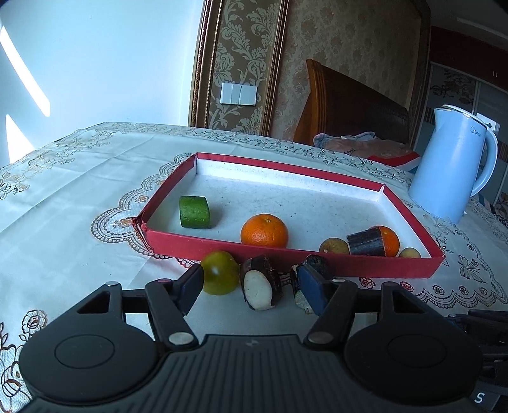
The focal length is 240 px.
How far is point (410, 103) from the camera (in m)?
2.124
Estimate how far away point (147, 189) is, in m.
0.300
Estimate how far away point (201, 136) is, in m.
0.567
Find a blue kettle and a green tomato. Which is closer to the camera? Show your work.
Blue kettle: at (445, 181), depth ≈ 35.8 cm
Green tomato: at (221, 268), depth ≈ 16.6 cm
Comparison: 16.6 < 35.8
Closer to the camera: green tomato
